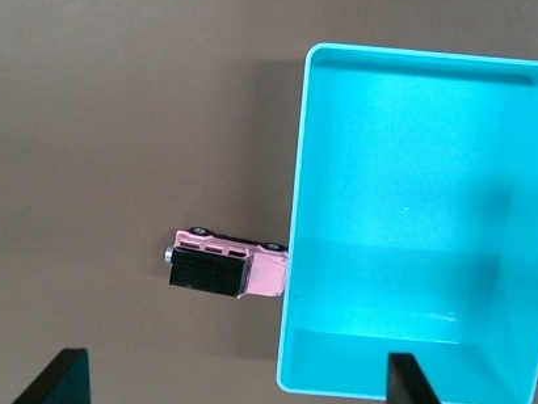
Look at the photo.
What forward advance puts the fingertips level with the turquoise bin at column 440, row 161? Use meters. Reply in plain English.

Along the tool axis, the turquoise bin at column 440, row 161 sits beyond the tool tip by 0.363 meters.

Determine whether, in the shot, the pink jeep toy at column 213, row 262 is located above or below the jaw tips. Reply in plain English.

In the shot, the pink jeep toy at column 213, row 262 is above the jaw tips.

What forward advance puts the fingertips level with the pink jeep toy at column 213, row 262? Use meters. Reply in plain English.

Along the tool axis, the pink jeep toy at column 213, row 262 sits beyond the tool tip by 0.341 meters.

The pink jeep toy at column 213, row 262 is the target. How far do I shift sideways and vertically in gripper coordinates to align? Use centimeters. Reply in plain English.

The in-plane displacement from the gripper axis to the pink jeep toy at column 213, row 262 amounts to 4.9 centimeters left and 6.7 centimeters down.

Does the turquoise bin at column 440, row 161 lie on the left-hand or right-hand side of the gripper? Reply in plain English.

The turquoise bin at column 440, row 161 lies to the gripper's right.

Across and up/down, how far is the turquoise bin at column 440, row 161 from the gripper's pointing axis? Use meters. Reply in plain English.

To center the turquoise bin at column 440, row 161 on the tool axis, the gripper moves 0.183 meters right and 0.033 meters up.

